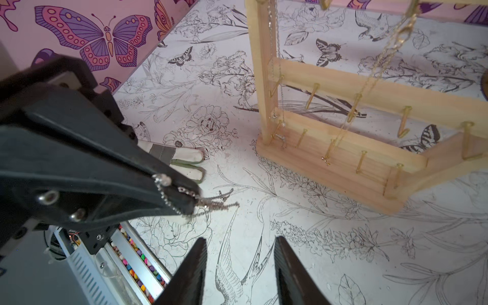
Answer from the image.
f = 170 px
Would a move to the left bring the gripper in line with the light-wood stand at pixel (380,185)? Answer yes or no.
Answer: No.
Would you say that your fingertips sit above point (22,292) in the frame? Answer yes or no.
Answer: Yes.
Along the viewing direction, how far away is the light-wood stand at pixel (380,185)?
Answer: 27.3 centimeters.
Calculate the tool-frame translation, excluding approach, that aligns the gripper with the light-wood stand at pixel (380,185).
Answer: Right: 22.3 centimeters, down: 8.3 centimeters.
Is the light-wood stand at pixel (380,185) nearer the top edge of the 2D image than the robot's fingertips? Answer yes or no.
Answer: Yes.
